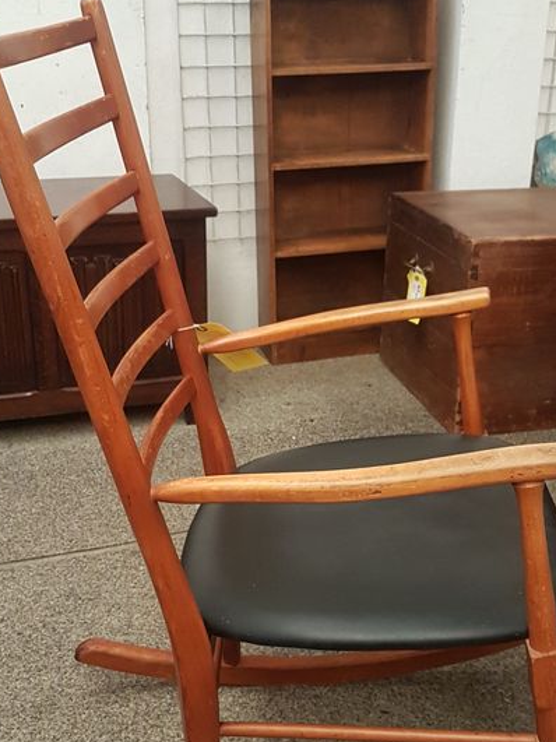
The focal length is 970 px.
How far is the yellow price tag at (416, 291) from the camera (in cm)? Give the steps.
Endpoints: (417, 264), (416, 325)
Real size ~ 14.6 cm
Apparent size = sqrt((417 - 416)**2 + (325 - 264)**2) = 61 px
Depth = focal length * real size / apparent size = 970 * 14.6 / 61 = 232.2 cm
